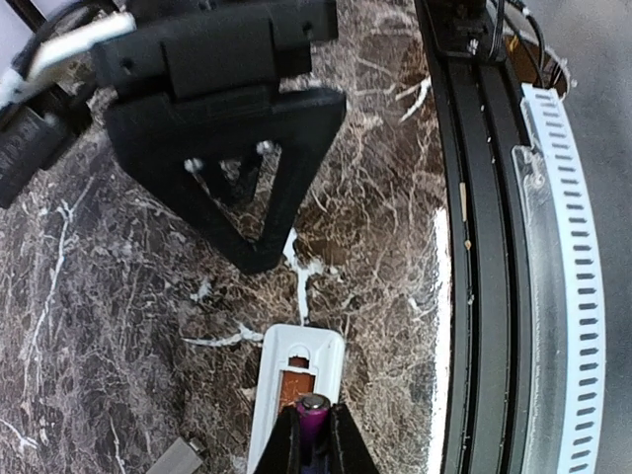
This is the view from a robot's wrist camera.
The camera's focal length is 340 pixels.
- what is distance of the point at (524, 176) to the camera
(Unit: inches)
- 8.5 in
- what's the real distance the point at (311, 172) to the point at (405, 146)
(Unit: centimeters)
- 15.9 cm
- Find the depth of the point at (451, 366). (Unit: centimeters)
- 19.1 cm
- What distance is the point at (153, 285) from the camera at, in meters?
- 0.235 m
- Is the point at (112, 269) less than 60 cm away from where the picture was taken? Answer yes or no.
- Yes
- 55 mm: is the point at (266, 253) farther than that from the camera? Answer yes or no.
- Yes
